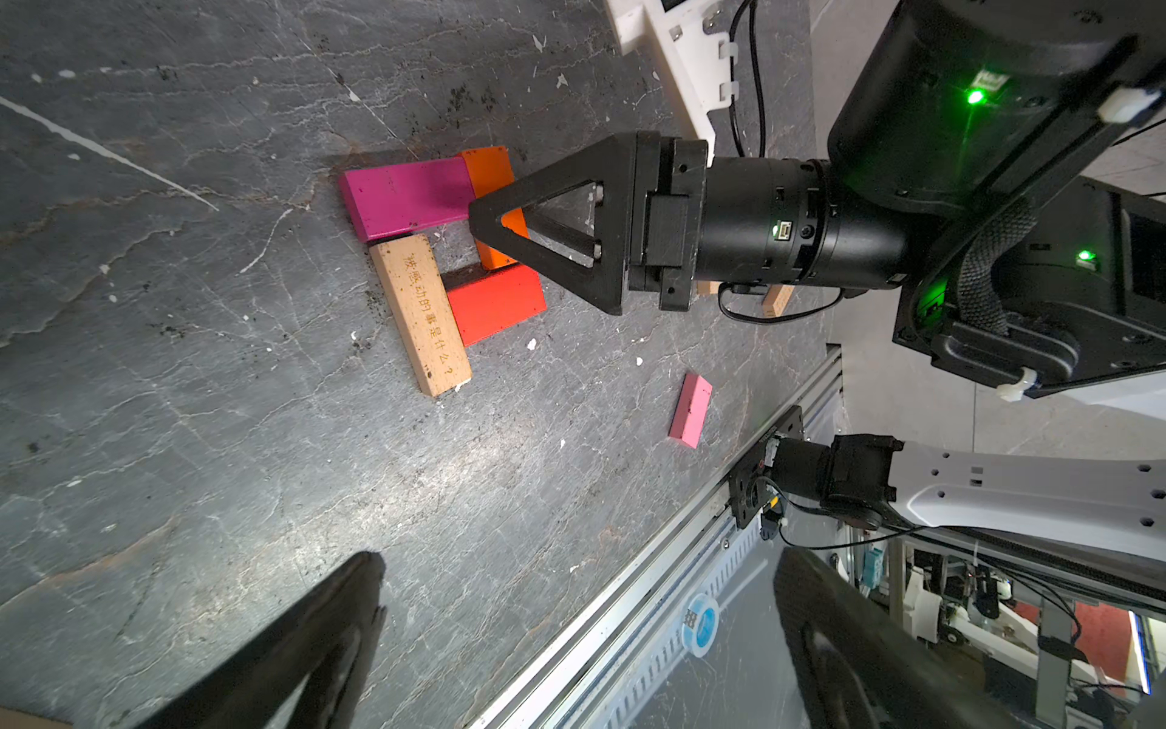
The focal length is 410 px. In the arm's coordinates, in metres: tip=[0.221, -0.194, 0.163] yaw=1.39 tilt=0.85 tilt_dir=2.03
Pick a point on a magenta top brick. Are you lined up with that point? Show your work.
Magenta top brick: at (402, 198)
Going straight down, the gripper lands at: (379, 455)
Gap right in the picture ≈ 0.005 m
Gap up in the picture ≈ 0.118 m
Picture right, in the arm's axes = (cos(yaw), sin(yaw)) = (cos(1.39), sin(1.39)) = (0.180, 0.984)
Picture up, in the arm's axes = (-sin(yaw), cos(yaw)) = (-0.984, 0.180)
Move = gap right · picture right + gap up · picture up = 0.005 · (0.180, 0.984) + 0.118 · (-0.984, 0.180) = (-0.115, 0.026) m
Target = tip + move = (0.221, -0.194) + (-0.115, 0.026) = (0.106, -0.168) m
Length of the move = √((-0.115)² + 0.026²) = 0.118 m
Lined up (within 0.02 m)? 0.118 ≥ 0.02, so no
